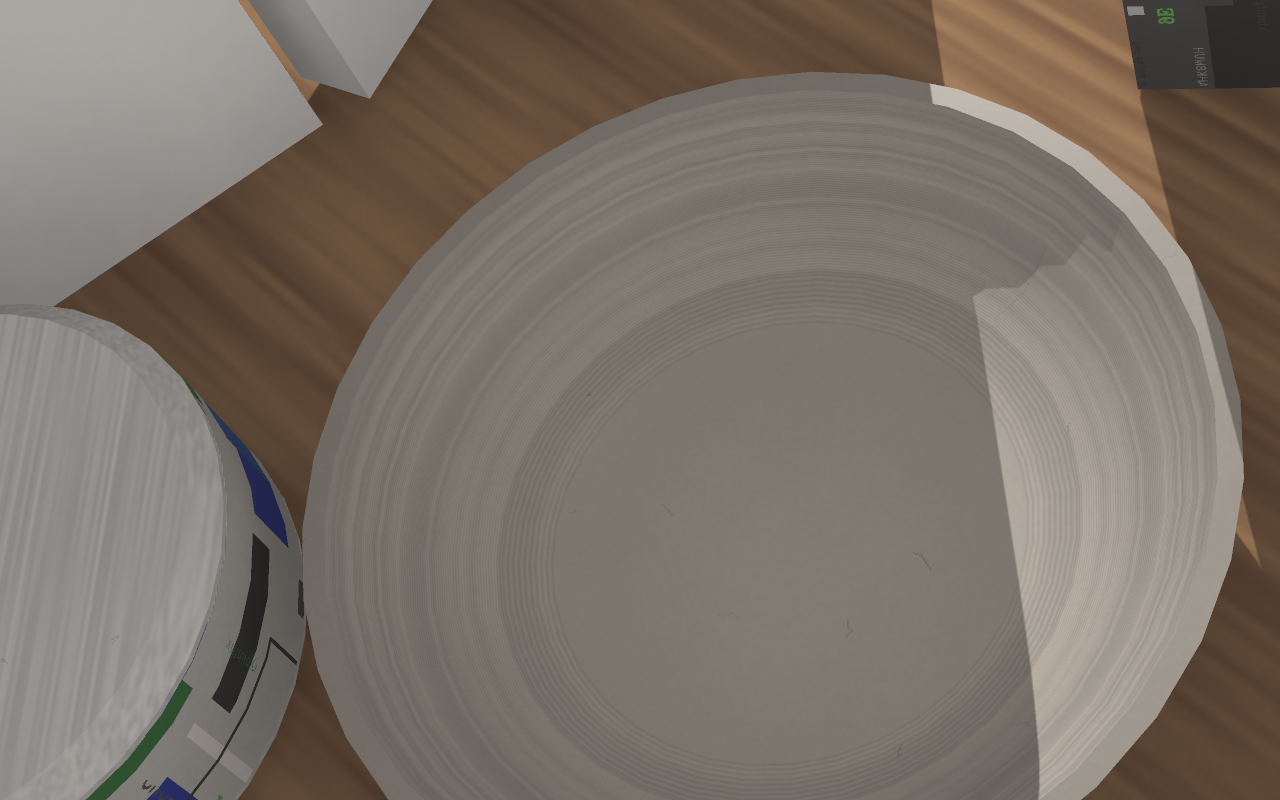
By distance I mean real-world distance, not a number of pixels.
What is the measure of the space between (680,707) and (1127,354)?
0.073m

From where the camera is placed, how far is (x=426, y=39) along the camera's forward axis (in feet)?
1.227

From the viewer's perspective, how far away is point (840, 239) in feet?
1.060

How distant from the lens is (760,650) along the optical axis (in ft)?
0.991

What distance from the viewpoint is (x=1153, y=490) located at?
0.287 metres

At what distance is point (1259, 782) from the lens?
28.0 cm

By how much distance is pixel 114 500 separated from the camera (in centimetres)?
30.4

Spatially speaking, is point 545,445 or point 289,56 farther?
point 289,56

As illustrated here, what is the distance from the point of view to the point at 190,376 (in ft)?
1.165

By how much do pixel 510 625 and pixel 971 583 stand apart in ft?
0.201

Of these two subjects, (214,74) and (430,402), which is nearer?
(430,402)

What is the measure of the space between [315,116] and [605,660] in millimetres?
111

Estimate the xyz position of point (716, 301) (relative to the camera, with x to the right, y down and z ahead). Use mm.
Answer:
(11, -14, 328)

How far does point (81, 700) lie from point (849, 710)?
9.6 cm

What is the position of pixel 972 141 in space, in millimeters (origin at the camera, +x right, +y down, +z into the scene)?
(44, -34, 310)

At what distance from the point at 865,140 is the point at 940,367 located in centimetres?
3.3

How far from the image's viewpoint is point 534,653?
0.310m

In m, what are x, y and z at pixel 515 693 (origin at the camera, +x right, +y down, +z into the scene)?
(-0.016, 0.038, 0.305)

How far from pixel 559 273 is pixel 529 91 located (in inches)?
1.84

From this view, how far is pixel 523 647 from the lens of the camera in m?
0.310
